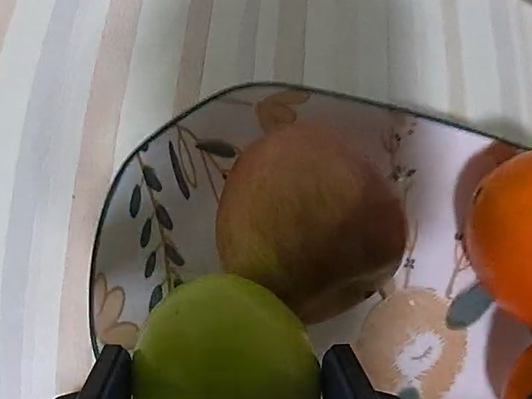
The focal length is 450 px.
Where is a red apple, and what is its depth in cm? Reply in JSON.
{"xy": [310, 218], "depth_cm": 12.1}
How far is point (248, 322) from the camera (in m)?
0.108
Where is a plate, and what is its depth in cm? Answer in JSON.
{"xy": [141, 207], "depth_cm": 16.2}
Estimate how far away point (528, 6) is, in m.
0.218
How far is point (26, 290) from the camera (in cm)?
17.5
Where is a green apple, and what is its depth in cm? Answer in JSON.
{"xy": [224, 375], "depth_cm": 10.4}
